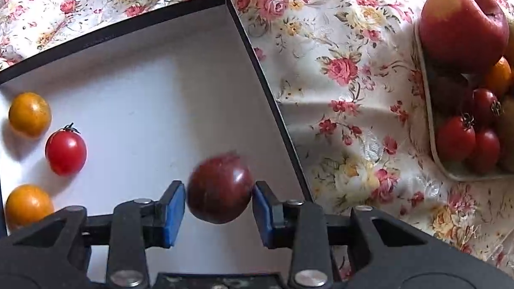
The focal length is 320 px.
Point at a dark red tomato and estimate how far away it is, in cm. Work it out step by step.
Location: (220, 188)
Edge pixels: (220, 154), (220, 224)
Apparent size = 224 − 154 = 70 px
True size ≈ 2.9 cm
Depth = focal length × true size / apparent size = 320 × 2.9 / 70 = 13.3 cm
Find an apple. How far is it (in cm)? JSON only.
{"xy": [464, 27], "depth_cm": 16.1}
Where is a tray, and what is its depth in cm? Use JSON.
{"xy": [440, 160], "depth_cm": 18.7}
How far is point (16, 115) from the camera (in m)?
0.204
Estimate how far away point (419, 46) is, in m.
0.212
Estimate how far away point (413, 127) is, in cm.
19.7
